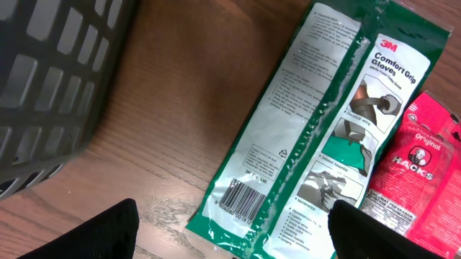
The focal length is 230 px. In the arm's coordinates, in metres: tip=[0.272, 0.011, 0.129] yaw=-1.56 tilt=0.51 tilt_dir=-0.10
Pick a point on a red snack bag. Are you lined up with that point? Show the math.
Red snack bag: at (412, 201)
Spot straight below the gripper: (221, 170)
Offset right in the picture: about 0.172 m
Offset up in the picture: about -0.024 m
Picture right, in the arm's axes = (cos(yaw), sin(yaw)) = (cos(-1.56), sin(-1.56)) = (0.011, -1.000)
Picture up, in the arm's axes = (-sin(yaw), cos(yaw)) = (1.000, 0.011)
Move = offset right * picture right + offset up * picture up = 0.172 * (0.011, -1.000) + (-0.024) * (1.000, 0.011) = (-0.022, -0.172) m
New position = tip + move = (0.272, 0.011) + (-0.022, -0.172) = (0.250, -0.161) m
Length of the move = sqrt((-0.022)^2 + (-0.172)^2) = 0.173 m
Lined up (within 0.02 m)? 0.173 >= 0.02, so no
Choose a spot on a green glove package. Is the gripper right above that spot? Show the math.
Green glove package: at (357, 62)
Spot straight below the gripper: (221, 170)
Offset right in the picture: about 0.129 m
Offset up in the picture: about 0.107 m
Picture right, in the arm's axes = (cos(yaw), sin(yaw)) = (cos(-1.56), sin(-1.56)) = (0.011, -1.000)
Picture up, in the arm's axes = (-sin(yaw), cos(yaw)) = (1.000, 0.011)
Move = offset right * picture right + offset up * picture up = 0.129 * (0.011, -1.000) + 0.107 * (1.000, 0.011) = (0.108, -0.128) m
New position = tip + move = (0.272, 0.011) + (0.108, -0.128) = (0.380, -0.117) m
Length of the move = sqrt(0.108^2 + (-0.128)^2) = 0.167 m
Lined up (within 0.02 m)? 0.167 >= 0.02, so no
